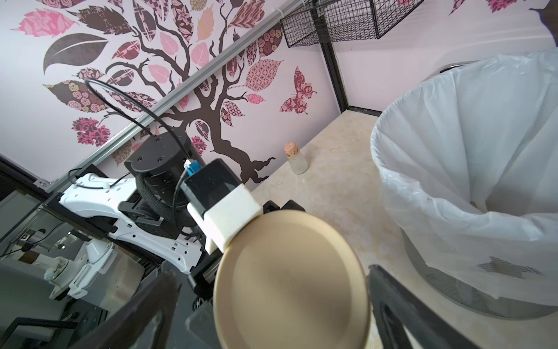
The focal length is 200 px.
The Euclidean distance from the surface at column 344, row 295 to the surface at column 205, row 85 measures 69.8 cm.
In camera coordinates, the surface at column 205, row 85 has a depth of 65.9 cm.
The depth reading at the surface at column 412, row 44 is 53.9 cm.
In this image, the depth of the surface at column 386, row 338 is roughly 8.2 cm.
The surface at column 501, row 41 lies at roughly 41.4 cm from the camera.
